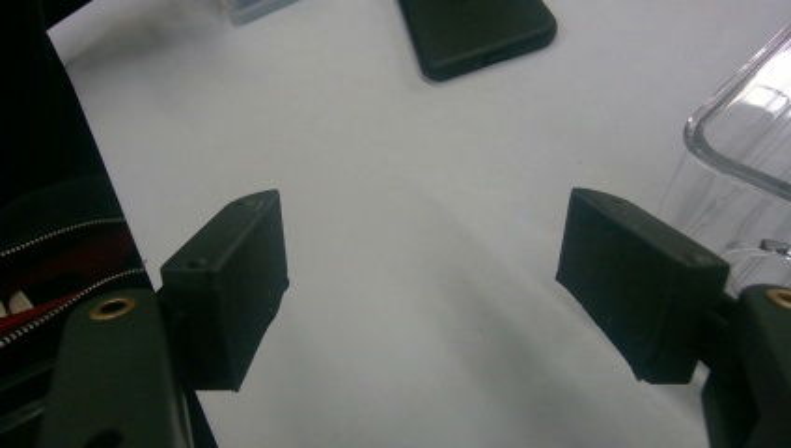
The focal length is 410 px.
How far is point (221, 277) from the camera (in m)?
0.07
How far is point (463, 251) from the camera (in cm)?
17.0
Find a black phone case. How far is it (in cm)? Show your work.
Location: (480, 32)
Opposite edges: (413, 41), (551, 41)
Apparent span = 551 − 413 = 138 px
True span ≈ 7.9 cm
Depth = focal length × true span / apparent span = 410 × 7.9 / 138 = 23.5 cm
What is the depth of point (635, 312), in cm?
7.7
